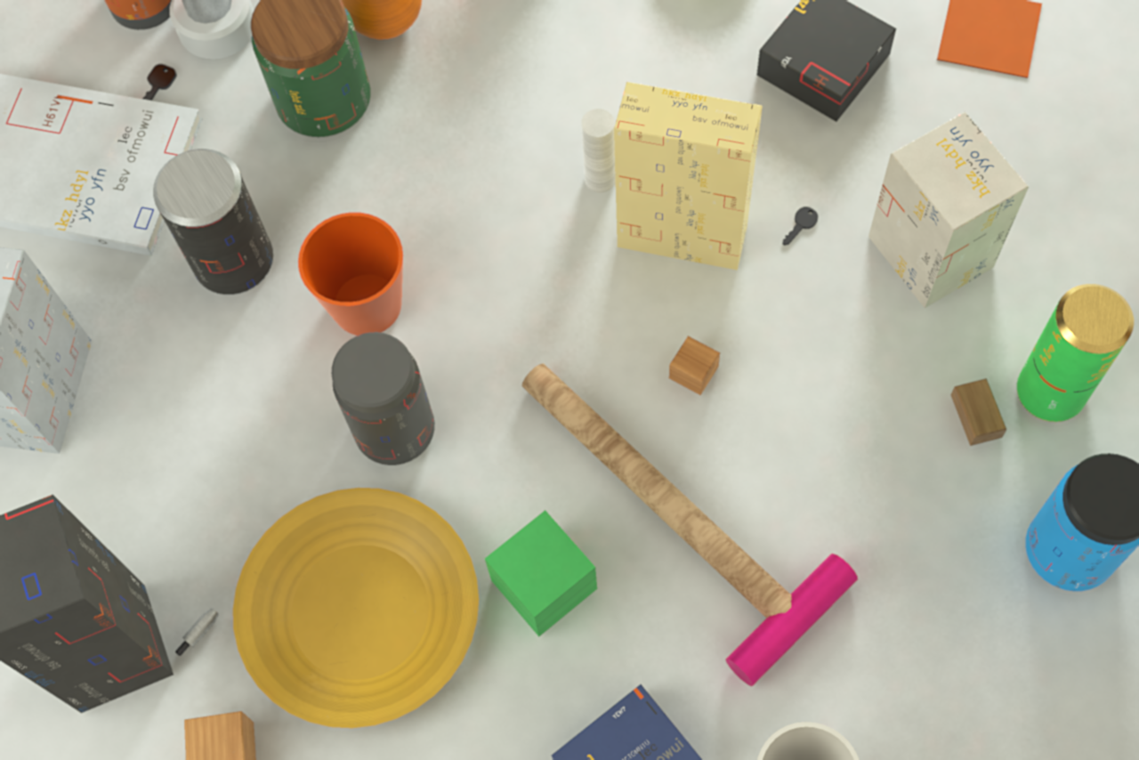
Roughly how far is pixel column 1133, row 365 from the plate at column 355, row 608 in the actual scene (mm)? 618
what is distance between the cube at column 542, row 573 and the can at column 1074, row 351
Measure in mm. 398
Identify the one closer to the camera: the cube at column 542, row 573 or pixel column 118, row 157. cube at column 542, row 573
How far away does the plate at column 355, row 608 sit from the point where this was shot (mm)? 1175
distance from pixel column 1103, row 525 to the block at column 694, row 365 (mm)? 320
